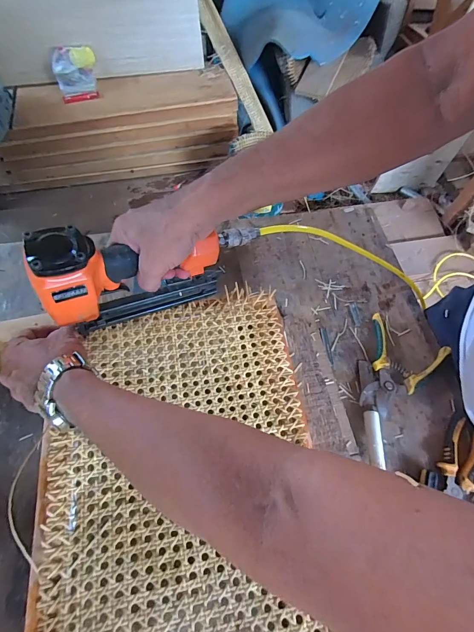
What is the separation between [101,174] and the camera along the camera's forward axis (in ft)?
5.762

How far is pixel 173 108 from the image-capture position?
1.612 meters

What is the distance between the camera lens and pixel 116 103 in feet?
5.098

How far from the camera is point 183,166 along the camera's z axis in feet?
6.001

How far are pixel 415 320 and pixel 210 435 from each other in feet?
1.745

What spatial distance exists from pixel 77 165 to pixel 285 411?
5.782 ft

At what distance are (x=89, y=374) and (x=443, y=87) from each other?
383 millimetres

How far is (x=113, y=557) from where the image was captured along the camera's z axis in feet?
1.105

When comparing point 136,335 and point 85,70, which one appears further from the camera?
point 85,70

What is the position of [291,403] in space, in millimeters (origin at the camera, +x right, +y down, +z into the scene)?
(70, 112, 428)

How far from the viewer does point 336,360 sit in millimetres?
584

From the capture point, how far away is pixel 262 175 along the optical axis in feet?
0.983

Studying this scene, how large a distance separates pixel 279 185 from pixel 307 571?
286 millimetres

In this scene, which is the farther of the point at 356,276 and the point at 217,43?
the point at 217,43

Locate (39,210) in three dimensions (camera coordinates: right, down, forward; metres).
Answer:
(-0.955, -0.512, 1.615)

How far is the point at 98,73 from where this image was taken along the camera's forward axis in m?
1.614

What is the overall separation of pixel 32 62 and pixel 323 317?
1.785m

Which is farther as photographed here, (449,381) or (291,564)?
(449,381)

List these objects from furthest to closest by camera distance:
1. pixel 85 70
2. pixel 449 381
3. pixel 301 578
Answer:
pixel 85 70
pixel 449 381
pixel 301 578

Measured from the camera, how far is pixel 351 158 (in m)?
0.296

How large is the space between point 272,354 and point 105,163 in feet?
5.466

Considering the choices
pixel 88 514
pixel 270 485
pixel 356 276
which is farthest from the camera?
pixel 356 276

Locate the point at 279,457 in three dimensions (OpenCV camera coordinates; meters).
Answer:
(0.027, 0.090, 0.212)
